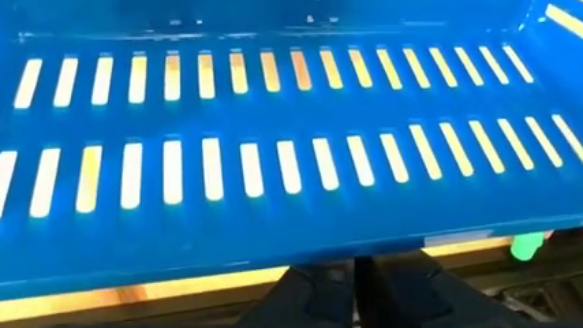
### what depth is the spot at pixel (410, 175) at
0.099 meters

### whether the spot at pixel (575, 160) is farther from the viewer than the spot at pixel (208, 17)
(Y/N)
N

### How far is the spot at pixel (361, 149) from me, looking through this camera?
0.105 meters

